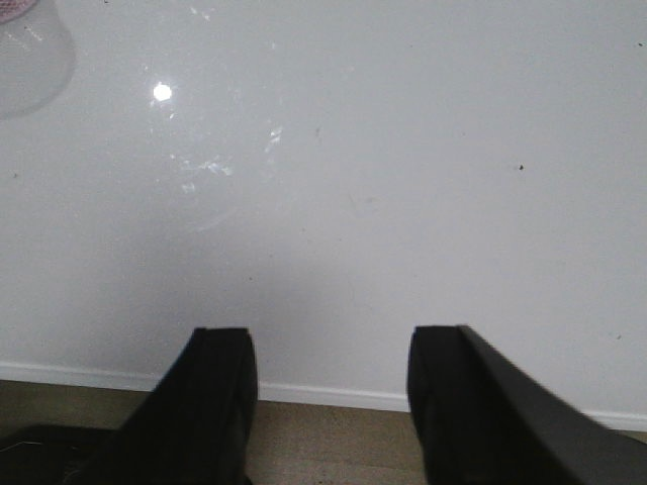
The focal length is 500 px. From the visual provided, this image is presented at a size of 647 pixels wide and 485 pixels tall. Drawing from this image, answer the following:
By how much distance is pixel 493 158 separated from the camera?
364 millimetres

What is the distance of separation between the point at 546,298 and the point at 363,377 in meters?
0.136

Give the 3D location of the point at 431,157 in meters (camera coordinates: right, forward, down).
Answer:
(0.080, 0.359, -0.053)

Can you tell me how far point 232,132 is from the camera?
0.349 metres

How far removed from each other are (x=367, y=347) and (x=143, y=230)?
0.162 m

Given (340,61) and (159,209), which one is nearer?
(159,209)

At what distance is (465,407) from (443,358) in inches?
0.57

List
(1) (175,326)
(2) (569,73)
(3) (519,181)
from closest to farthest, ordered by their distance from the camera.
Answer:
(1) (175,326), (3) (519,181), (2) (569,73)

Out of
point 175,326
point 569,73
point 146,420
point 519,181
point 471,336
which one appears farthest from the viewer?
point 569,73

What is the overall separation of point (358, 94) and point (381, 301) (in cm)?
15.4

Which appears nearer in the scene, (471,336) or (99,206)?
(471,336)

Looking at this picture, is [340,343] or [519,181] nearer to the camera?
[340,343]

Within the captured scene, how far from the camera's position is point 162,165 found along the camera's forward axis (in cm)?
33.7

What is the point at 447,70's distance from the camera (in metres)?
0.383

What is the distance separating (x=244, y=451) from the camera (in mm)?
96

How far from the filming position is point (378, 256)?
1.093 feet

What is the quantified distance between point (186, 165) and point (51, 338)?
13.5cm

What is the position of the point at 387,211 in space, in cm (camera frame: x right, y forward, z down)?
(4.7, 34.3, -1.3)

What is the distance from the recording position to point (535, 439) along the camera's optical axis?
0.071m

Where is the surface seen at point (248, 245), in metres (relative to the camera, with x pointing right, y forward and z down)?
(-0.047, 0.327, 0.009)

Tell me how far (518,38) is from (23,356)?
413 millimetres

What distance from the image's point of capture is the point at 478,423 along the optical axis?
8.1cm

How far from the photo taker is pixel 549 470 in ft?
0.220
